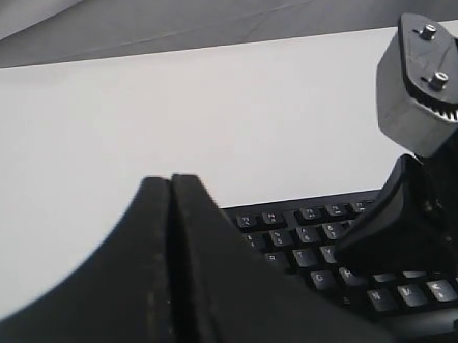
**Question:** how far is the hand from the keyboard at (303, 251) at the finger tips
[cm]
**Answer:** 24.2

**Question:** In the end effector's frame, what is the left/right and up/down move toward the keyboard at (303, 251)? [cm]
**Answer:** 8.8 to the right, 14.0 down

